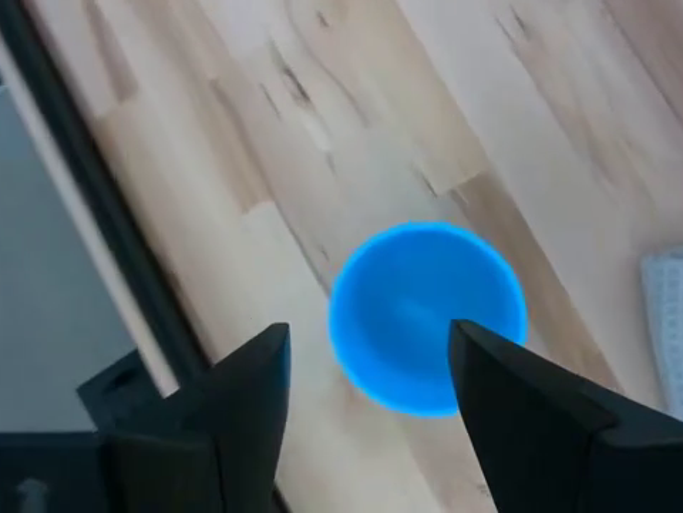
**I'd like to know the distance between the surface at x=352, y=120 and the surface at x=382, y=368.
A) 30 centimeters
B) 54 centimeters
C) 16 centimeters**
C

**What's the distance to the surface at x=271, y=171 from the camera position?
A) 61 centimeters
B) 31 centimeters**
B

**Which is the more faraway one, the surface at x=59, y=83 or the surface at x=93, y=285?
A) the surface at x=93, y=285
B) the surface at x=59, y=83**
A

**Which is nearer in depth, the surface at x=24, y=281 or the surface at x=352, y=120?
A) the surface at x=24, y=281
B) the surface at x=352, y=120**
B

**Work out how far the surface at x=518, y=90 is from the camera's viewpoint.
A) 28 centimeters
B) 60 centimeters**
A

**Guess how far the surface at x=382, y=368 is from the lens.
A) 23 centimeters
B) 14 centimeters
C) 9 centimeters
D) 36 centimeters**
A

**Determine the distance from the surface at x=271, y=171 to the surface at x=518, y=90.
A) 16 centimeters
B) 6 centimeters
C) 10 centimeters
D) 28 centimeters**
A

